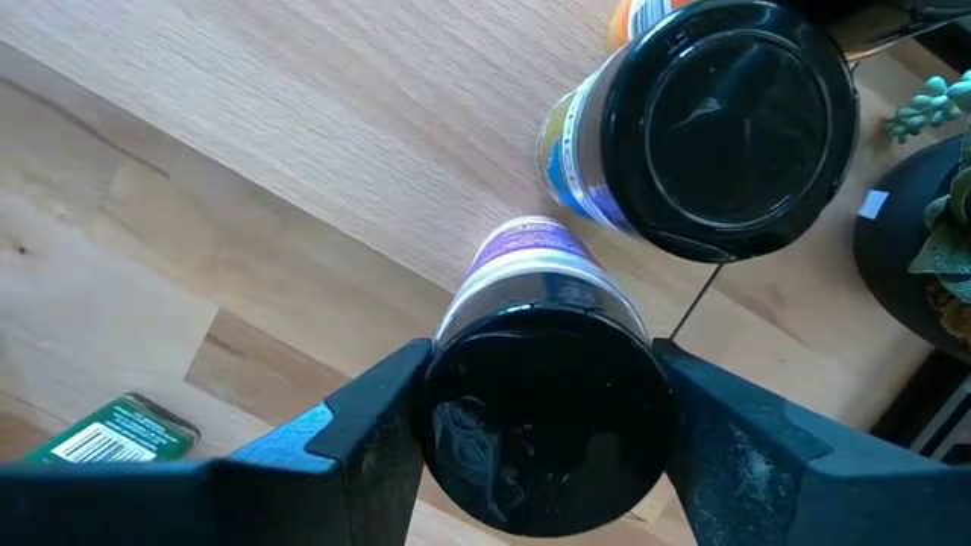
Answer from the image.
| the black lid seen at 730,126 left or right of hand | Right |
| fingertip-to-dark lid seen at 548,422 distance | 2.9 centimeters |
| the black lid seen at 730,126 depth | 7.9 centimeters |
